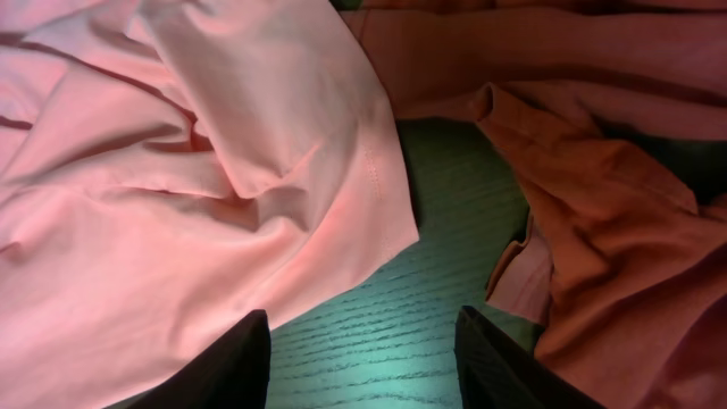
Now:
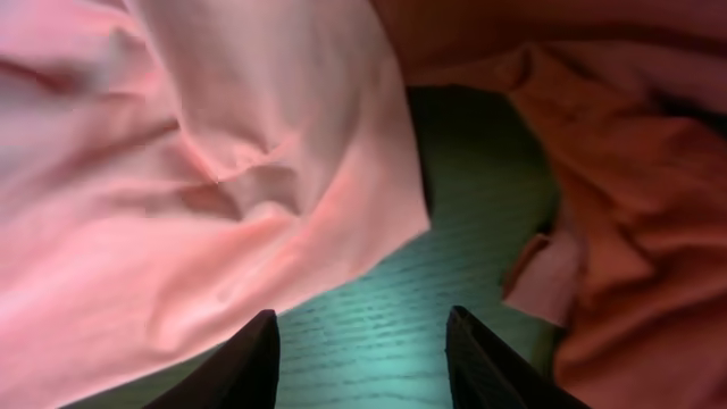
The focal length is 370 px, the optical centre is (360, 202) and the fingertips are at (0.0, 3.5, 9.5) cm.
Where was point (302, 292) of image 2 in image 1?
[310, 300]
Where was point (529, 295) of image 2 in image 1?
[509, 296]
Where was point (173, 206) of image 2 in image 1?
[198, 223]
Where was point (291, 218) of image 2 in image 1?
[300, 233]
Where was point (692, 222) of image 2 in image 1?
[634, 225]
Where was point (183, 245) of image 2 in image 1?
[205, 259]
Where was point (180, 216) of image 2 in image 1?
[203, 232]
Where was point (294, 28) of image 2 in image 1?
[302, 74]
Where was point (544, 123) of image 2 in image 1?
[508, 146]
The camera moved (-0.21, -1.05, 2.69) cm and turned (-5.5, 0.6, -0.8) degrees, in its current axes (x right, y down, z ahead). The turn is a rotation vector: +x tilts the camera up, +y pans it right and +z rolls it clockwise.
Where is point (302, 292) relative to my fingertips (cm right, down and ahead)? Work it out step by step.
In image 1: (310, 300)
Lens distortion: small
Corrected for the turn = (310, 300) rotated by (5.5, -0.6, 0.8) degrees = (306, 262)
Disparity in y = 262 - 292 = -30 px
Pixels from centre = 262 - 202 = 60 px
Depth = (focal length * move down - pixels from centre * move ahead) / disparity = (370 * (-1.05) - 60 * 2.69) / (-30) = (-388.5 - 161.4) / (-30) = -549.9 / (-30) = 18.3 cm
Right of the camera = (x - centre x) * depth / focal length = (302 - 360) * 18.3 / 370 = -2.9 cm
Down from the camera = (y - centre y) * depth / focal length = (292 - 202) * 18.3 / 370 = 4.5 cm
From the fingertips = (right, down, depth) - fingertips = (-2.9, 4.5, 18.3) - (0.0, 3.5, 9.5) = (-2.9, 1.0, 8.8) cm
Between the fingers? no
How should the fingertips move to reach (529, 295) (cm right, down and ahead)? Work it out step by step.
In image 1: (509, 296)
Lens distortion: small
Corrected for the turn = (509, 296) rotated by (5.5, -0.6, 0.8) degrees = (501, 261)
Disparity in y = 261 - 295 = -34 px
Pixels from centre = 261 - 202 = 59 px
Depth = (focal length * move down - pixels from centre * move ahead) / disparity = (370 * (-1.05) - 59 * 2.69) / (-34) = (-388.5 - 158.71) / (-34) = -547.21 / (-34) = 16.1 cm
Right of the camera = (x - centre x) * depth / focal length = (529 - 360) * 16.1 / 370 = 7.4 cm
Down from the camera = (y - centre y) * depth / focal length = (295 - 202) * 16.1 / 370 = 4.0 cm
From the fingertips = (right, down, depth) - fingertips = (7.4, 4.0, 16.1) - (0.0, 3.5, 9.5) = (7.4, 0.5, 6.6) cm
Between the fingers? no
